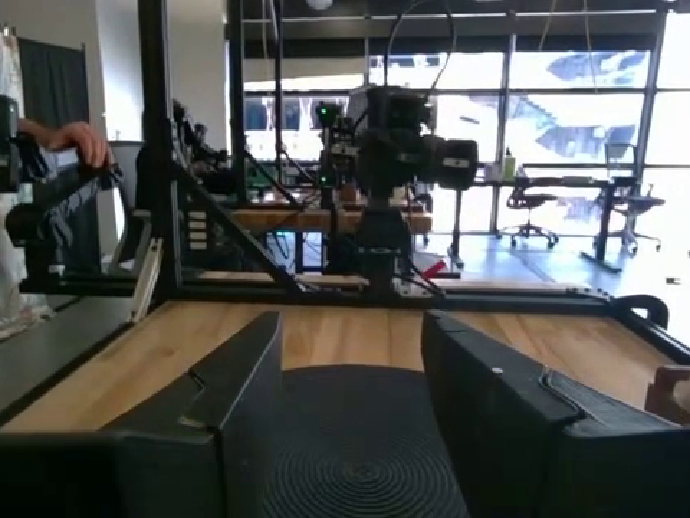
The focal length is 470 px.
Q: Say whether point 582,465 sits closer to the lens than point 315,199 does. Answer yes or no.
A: Yes.
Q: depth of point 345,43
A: 4.11 m.
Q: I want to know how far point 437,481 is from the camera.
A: 0.37 m.
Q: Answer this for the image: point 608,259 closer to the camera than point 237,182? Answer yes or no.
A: No.
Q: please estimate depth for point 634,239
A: 4.36 m.
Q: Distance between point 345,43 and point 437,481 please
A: 4.27 m.
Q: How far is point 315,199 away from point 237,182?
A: 0.34 m.
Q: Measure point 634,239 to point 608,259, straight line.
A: 0.31 m.
